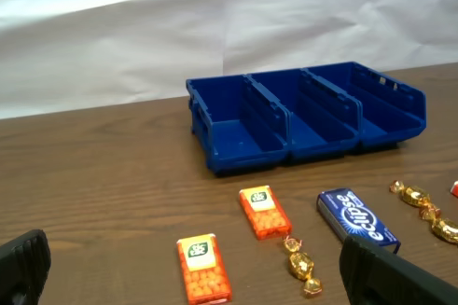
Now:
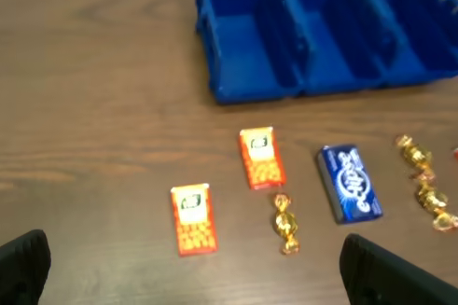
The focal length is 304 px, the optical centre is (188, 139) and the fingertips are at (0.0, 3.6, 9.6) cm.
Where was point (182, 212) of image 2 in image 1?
[189, 260]
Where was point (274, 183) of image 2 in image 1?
[281, 231]
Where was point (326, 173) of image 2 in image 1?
[329, 213]
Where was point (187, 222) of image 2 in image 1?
[196, 268]
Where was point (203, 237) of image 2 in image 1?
[214, 284]
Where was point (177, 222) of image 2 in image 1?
[185, 271]
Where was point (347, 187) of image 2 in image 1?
[353, 221]
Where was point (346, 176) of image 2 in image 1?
[349, 212]
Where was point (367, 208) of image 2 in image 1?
[380, 237]
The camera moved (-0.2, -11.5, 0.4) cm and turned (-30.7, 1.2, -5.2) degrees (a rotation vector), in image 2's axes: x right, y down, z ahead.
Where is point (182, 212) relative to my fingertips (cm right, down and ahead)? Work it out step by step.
In image 1: (189, 260)
Lens distortion: small
With the camera's turn undone = (189, 260) rotated by (30.7, -1.2, 5.2) degrees = (180, 90)
Disparity in y = 90 − 212 = -122 px
Pixels from centre = 90 − 139 = -49 px
Depth = (focal length × move down − pixels from centre × move ahead) / disparity = (304 × (-11.5) − (-49) × 0.4) / (-122) = (-3496 − (-19.6)) / (-122) = -3476.4 / (-122) = 28.5 cm
Right of the camera = (x − centre x) × depth / focal length = (182 − 188) × 28.5 / 304 = -0.6 cm
Down from the camera = (y − centre y) × depth / focal length = (212 − 139) × 28.5 / 304 = 6.8 cm
From the fingertips = (right, down, depth) − fingertips = (-0.6, 6.8, 28.5) − (0.0, 3.6, 9.6) = (-0.6, 3.2, 18.9) cm
Between the fingers? no
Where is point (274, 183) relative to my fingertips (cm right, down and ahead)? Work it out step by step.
In image 1: (281, 231)
Lens distortion: small
With the camera's turn undone = (281, 231) rotated by (30.7, -1.2, 5.2) degrees = (271, 72)
Disparity in y = 72 − 183 = -111 px
Pixels from centre = 72 − 139 = -67 px
Depth = (focal length × move down − pixels from centre × move ahead) / disparity = (304 × (-11.5) − (-67) × 0.4) / (-111) = (-3496 − (-26.8)) / (-111) = -3469.2 / (-111) = 31.3 cm
Right of the camera = (x − centre x) × depth / focal length = (274 − 188) × 31.3 / 304 = 8.9 cm
Down from the camera = (y − centre y) × depth / focal length = (183 − 139) × 31.3 / 304 = 4.5 cm
From the fingertips = (right, down, depth) − fingertips = (8.9, 4.5, 31.3) − (0.0, 3.6, 9.6) = (8.9, 0.9, 21.7) cm
Between the fingers? no
